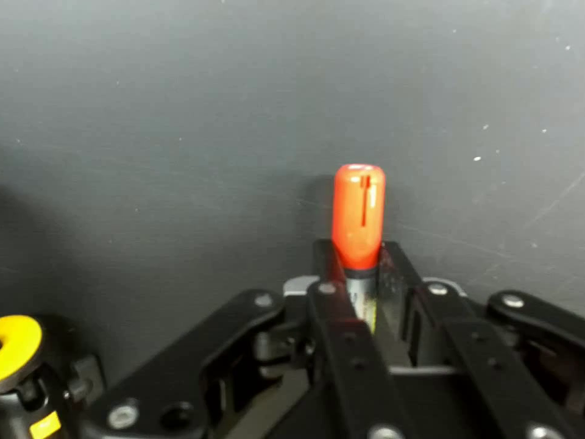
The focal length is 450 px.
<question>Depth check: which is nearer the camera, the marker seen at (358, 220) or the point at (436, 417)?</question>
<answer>Going with the point at (436, 417).</answer>
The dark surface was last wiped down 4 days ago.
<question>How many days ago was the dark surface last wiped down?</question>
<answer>4 days</answer>
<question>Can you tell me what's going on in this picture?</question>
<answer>A black robotic gripper has its fingers around a marker with an orange-red cap above a dark grey surface, with a round yellow part visible at the lower left.</answer>
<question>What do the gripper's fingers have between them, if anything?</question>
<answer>A marker</answer>
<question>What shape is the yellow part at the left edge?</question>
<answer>Round, like a disc</answer>
